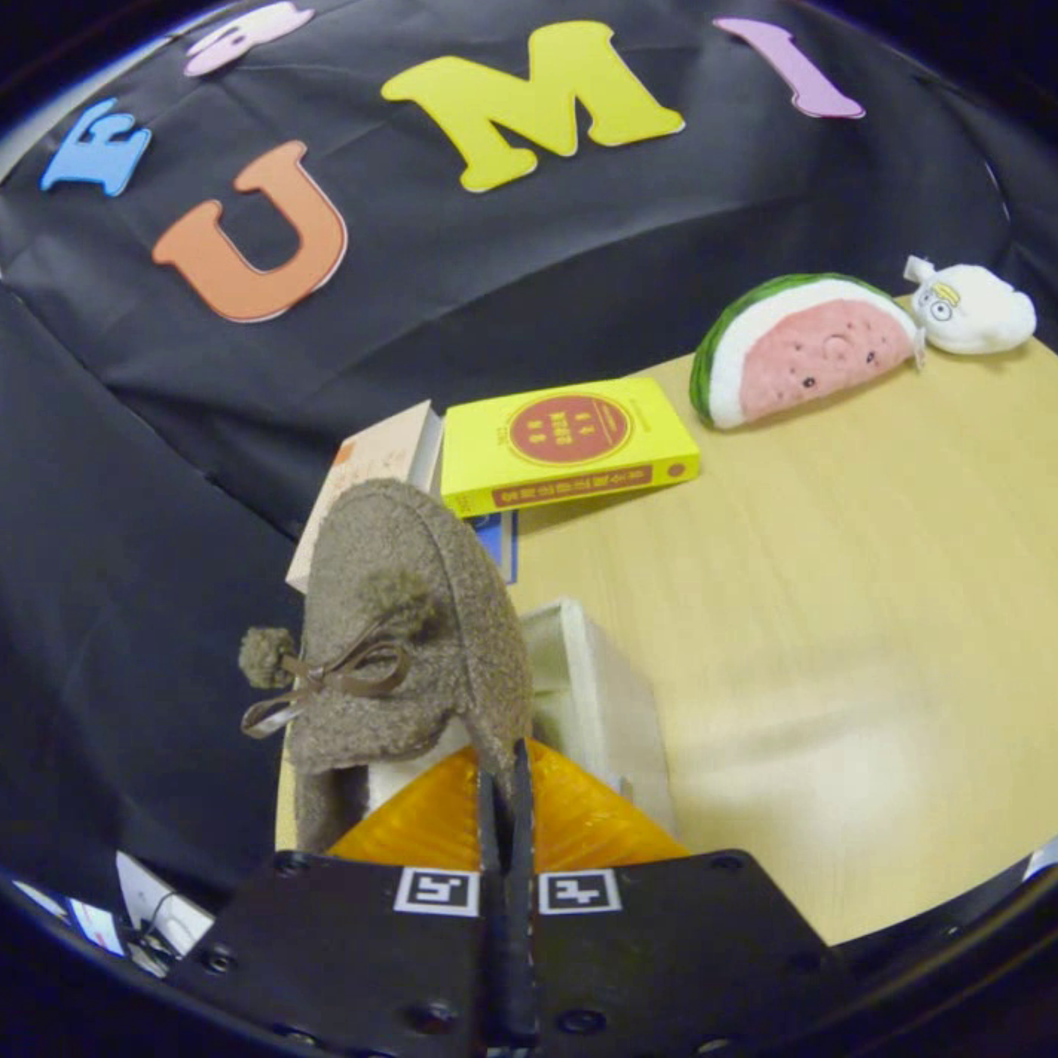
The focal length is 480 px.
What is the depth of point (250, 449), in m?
0.83
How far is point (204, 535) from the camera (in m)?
0.81
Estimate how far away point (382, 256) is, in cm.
58.0
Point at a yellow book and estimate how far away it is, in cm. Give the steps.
Position in the image: (587, 439)
Edges: (443, 463), (682, 424)
Size in the image = √((682 − 443)² + (463 − 424)²) = 242 px
Physical size ≈ 25.8 cm
Depth = focal length × physical size ÷ size in the image = 480 × 25.8 ÷ 242 = 51.2 cm
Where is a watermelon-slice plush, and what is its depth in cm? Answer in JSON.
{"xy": [818, 332], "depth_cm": 38.4}
